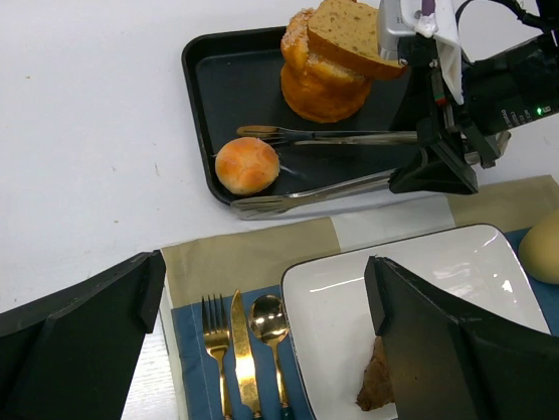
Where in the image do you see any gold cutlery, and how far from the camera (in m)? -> (248, 358), 0.364 meters
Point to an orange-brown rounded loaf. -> (324, 91)
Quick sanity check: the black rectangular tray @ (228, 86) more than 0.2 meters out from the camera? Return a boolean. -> True
